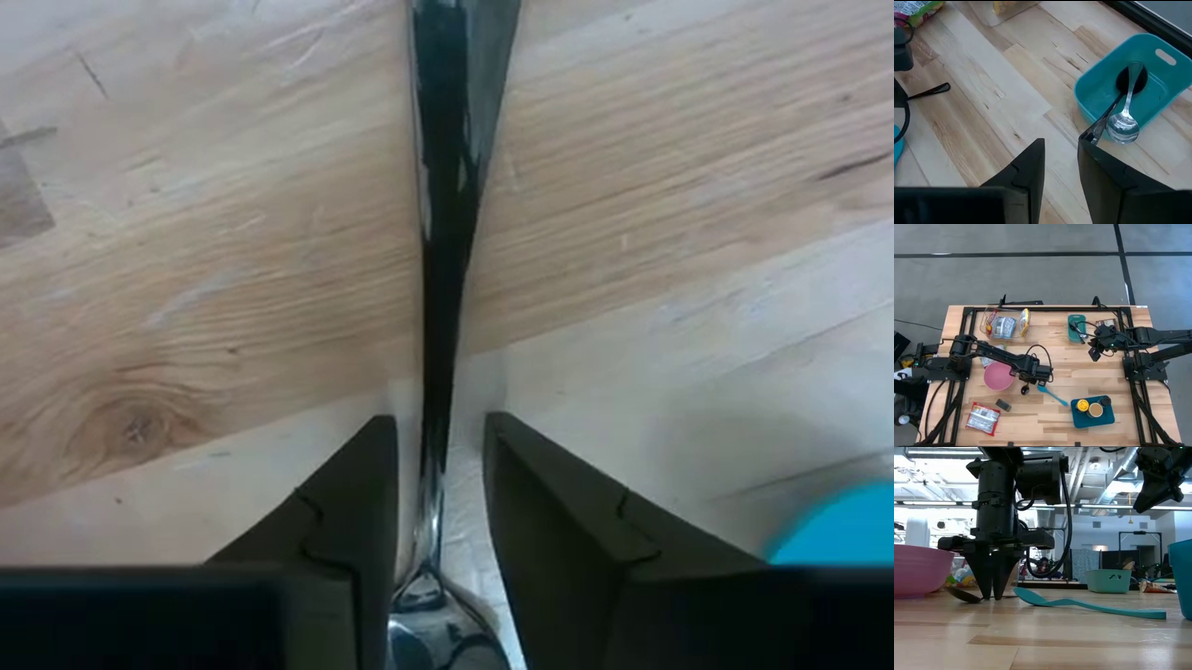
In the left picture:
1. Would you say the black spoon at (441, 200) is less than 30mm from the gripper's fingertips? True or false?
false
